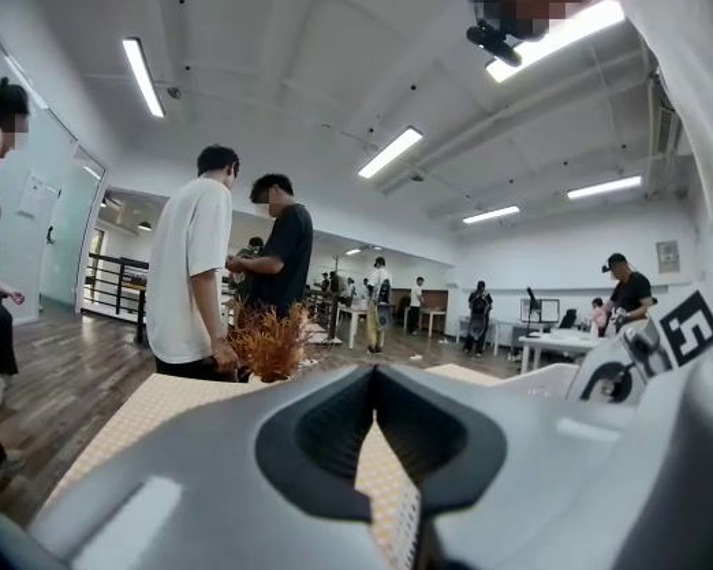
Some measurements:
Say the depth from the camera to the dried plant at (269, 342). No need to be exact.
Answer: Estimated at 0.5 metres.
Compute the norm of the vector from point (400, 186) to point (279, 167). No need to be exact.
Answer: ~2.4 metres
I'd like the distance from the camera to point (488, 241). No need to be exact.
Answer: Roughly 4.5 metres from the viewpoint.
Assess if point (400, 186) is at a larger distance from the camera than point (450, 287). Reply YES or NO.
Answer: NO.
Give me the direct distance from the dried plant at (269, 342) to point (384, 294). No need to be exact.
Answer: 3.2 metres
